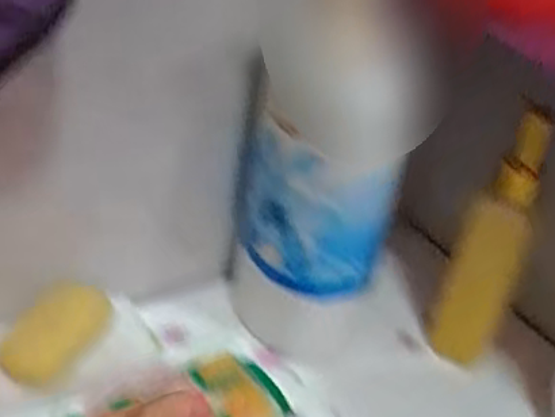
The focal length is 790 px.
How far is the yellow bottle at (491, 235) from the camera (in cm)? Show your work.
Edges: (541, 105), (452, 361)
Physical span ≈ 16.6 cm
Span in the image = √((541 - 452)² + (361 - 105)²) = 271 px
Depth = focal length · physical span / span in the image = 790 · 16.6 / 271 = 48.4 cm
